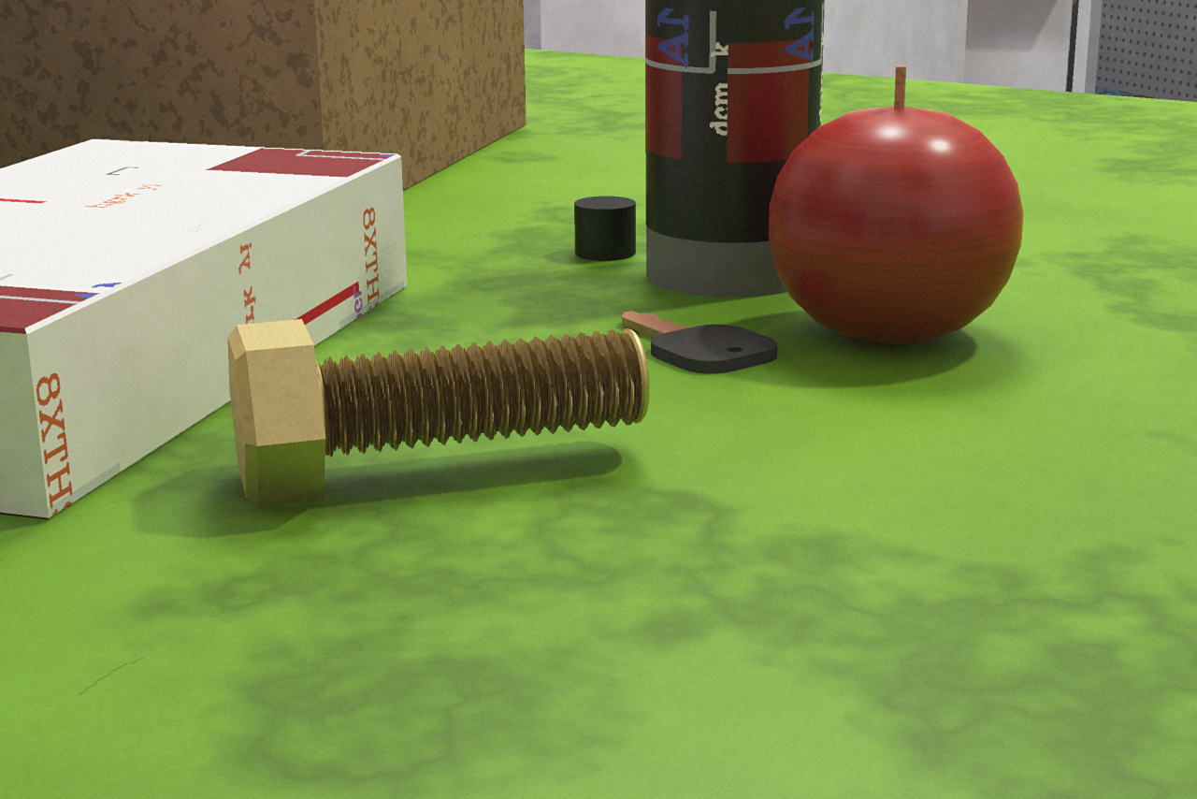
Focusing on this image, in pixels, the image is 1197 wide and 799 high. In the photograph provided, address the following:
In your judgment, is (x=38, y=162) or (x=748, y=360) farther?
(x=38, y=162)

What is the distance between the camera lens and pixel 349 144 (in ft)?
1.835

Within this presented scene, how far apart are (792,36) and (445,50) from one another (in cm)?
20.9

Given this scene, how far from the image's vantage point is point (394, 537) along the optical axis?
0.321 meters

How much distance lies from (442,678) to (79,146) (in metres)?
0.275

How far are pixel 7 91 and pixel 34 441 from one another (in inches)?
10.94

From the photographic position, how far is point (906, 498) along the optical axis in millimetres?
336

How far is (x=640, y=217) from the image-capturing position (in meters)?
0.565

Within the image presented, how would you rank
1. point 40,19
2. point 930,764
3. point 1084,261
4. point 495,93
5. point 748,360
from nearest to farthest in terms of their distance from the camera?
point 930,764, point 748,360, point 1084,261, point 40,19, point 495,93

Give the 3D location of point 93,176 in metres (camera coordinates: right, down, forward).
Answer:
(-0.129, -0.057, 0.449)

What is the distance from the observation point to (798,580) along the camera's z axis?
0.988 ft

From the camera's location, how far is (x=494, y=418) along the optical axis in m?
0.345

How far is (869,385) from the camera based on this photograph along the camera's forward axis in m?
0.401

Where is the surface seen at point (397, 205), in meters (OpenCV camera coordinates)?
(-0.054, -0.052, 0.475)

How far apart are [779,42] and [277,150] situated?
139mm

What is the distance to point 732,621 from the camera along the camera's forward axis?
11.27 inches

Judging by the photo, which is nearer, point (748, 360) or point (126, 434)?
point (126, 434)
